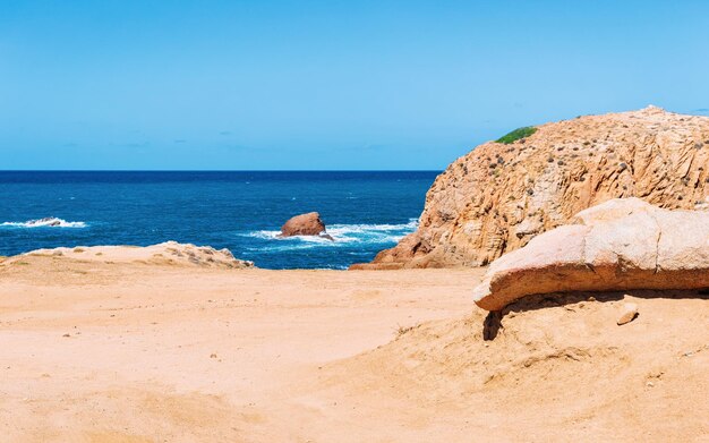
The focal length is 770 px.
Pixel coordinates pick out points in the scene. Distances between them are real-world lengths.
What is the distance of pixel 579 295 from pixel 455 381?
8.55 ft

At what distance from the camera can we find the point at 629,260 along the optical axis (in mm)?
12445

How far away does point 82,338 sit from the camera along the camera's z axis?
66.8 ft

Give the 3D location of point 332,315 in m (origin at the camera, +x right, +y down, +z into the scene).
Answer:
(-0.66, 2.81, 22.89)

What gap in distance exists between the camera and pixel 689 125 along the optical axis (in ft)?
117

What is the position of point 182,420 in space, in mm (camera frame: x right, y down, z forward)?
(-2692, 3128, 12023)

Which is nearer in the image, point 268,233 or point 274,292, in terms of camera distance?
point 274,292

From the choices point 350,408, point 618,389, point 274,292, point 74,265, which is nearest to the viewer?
point 618,389

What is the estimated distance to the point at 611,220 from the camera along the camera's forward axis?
13219mm

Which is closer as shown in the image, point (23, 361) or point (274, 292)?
point (23, 361)

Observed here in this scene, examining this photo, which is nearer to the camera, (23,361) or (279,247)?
(23,361)

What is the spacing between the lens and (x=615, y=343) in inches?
472

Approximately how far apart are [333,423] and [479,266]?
22.9 m

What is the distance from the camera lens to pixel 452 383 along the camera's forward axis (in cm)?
1345

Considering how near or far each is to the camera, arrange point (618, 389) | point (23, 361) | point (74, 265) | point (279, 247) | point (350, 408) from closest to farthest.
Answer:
point (618, 389) → point (350, 408) → point (23, 361) → point (74, 265) → point (279, 247)

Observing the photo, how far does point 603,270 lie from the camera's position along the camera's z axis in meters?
12.6

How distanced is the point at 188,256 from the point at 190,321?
15.5 metres

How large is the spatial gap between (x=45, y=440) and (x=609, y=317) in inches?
347

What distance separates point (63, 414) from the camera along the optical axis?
11.5m

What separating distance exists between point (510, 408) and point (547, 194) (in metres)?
23.2

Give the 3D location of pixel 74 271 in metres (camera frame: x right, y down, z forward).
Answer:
(-11.45, 2.04, 31.31)

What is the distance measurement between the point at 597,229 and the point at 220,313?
13.9 metres

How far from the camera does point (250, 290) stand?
2762cm
